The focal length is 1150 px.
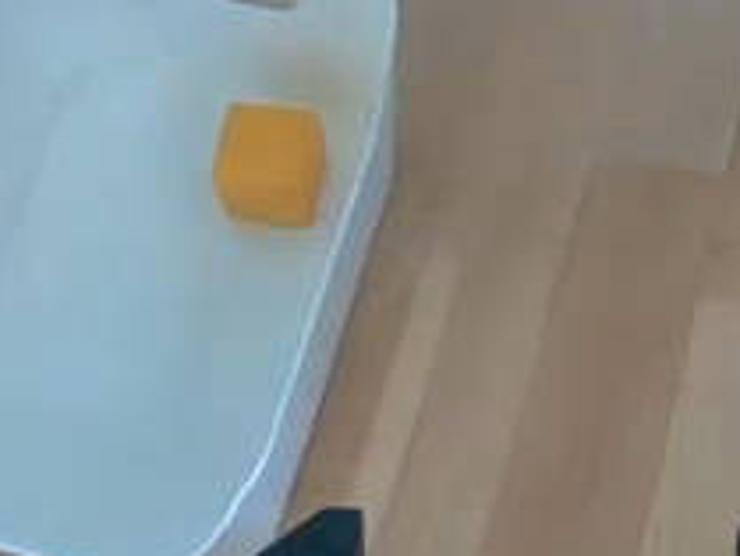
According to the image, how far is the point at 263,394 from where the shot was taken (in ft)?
1.288

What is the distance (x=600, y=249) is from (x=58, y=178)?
201 mm

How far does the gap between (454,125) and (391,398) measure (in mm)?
109

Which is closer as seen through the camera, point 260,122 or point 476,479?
point 476,479

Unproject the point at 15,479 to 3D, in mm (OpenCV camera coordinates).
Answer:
(-118, 68, 389)

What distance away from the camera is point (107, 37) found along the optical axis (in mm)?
429

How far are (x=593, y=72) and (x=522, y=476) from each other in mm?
159

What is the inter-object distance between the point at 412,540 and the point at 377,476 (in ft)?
0.081

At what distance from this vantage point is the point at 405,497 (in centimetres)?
37.4

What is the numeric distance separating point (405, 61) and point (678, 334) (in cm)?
14.9

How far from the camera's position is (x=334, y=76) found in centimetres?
40.1

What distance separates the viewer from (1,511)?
0.385 metres

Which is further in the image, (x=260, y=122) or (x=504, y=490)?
(x=260, y=122)

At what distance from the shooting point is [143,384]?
0.399 meters

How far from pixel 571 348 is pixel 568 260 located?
0.033 meters

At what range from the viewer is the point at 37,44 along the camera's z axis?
42.0cm

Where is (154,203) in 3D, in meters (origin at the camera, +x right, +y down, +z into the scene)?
(-0.078, -0.026, 0.429)

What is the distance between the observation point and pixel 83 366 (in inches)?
15.95

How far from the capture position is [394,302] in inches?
15.90

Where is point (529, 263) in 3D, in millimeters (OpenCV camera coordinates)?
(57, -5, 404)
